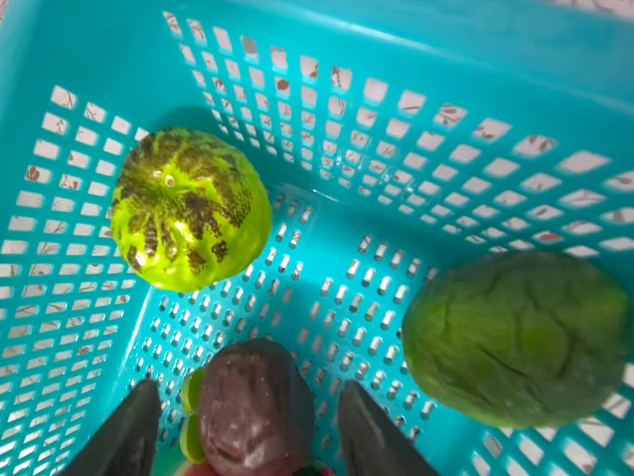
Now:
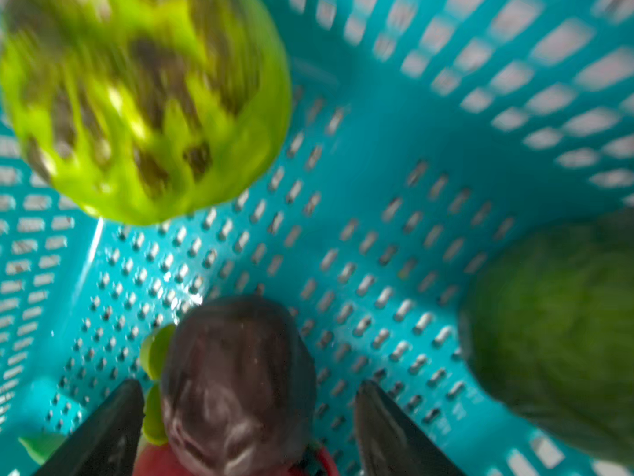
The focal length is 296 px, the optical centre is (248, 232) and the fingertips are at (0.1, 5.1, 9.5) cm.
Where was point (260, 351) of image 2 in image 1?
[266, 373]
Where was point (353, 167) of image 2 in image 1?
[327, 245]
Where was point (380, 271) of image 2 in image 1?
[353, 316]
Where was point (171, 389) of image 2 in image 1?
[205, 410]
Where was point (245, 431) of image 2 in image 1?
[258, 430]
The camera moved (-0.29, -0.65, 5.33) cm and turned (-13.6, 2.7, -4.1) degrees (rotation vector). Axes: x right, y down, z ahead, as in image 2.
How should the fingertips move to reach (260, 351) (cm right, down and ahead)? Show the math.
Same point in image 1: (266, 373)
Lens distortion: small, but non-square pixels can throw off triangulation
Depth: about 9.2 cm
Right of the camera: about 0.4 cm
Down from the camera: about 3.5 cm
Offset = (right, down, depth) - fingertips = (0.4, 3.5, 9.2) - (0.1, 5.1, 9.5) = (0.3, -1.6, -0.3) cm
Between the fingers? maybe
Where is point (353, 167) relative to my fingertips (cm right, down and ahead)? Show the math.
Same point in image 1: (327, 245)
Lens distortion: small
With the camera's turn undone = (327, 245) rotated by (13.6, -2.7, 4.1) degrees = (315, 180)
Shift in x = 315 - 353 = -38 px
Pixels from centre = 315 - 248 = 67 px
Depth = (focal length * move right - pixels from centre * move ahead) / shift = (296 * (-0.29) - 67 * 5.33) / (-38) = (-85.84 - 357.11) / (-38) = -442.95 / (-38) = 11.7 cm
Right of the camera: about 4.2 cm
Down from the camera: about -2.4 cm
Offset = (right, down, depth) - fingertips = (4.2, -2.4, 11.7) - (0.1, 5.1, 9.5) = (4.1, -7.5, 2.2) cm
Between the fingers? no
